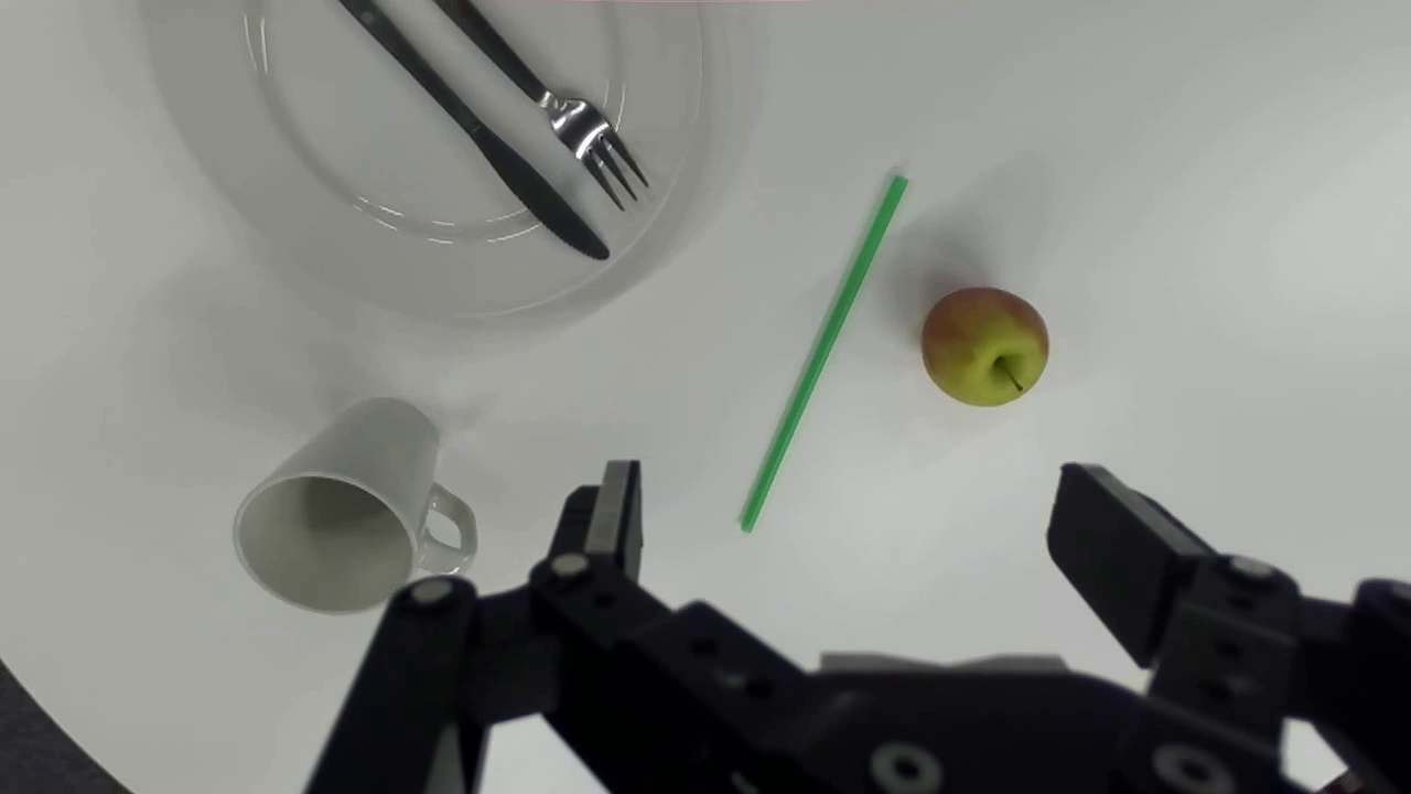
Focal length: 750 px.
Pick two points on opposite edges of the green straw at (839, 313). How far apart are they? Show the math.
Physical size ≈ 24.8 cm
Endpoints: (743, 528), (901, 176)
Size in the image = √((901 - 743)² + (528 - 176)²) = 386 px
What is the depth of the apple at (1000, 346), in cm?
39.3
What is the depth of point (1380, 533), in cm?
56.8
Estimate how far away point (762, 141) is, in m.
0.408
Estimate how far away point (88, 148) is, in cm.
38.8
